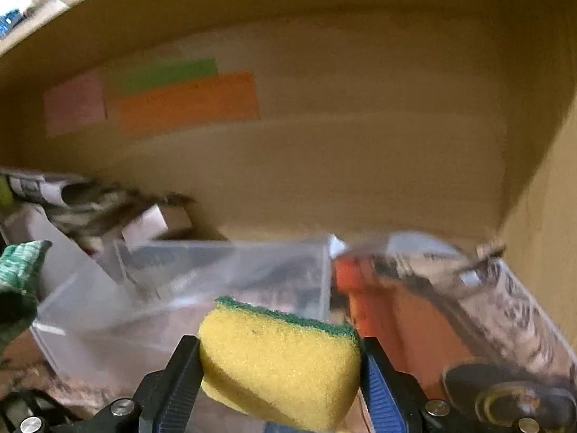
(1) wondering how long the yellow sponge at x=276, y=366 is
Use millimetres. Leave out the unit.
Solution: 55
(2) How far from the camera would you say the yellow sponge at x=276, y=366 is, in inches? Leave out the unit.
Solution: 4.0
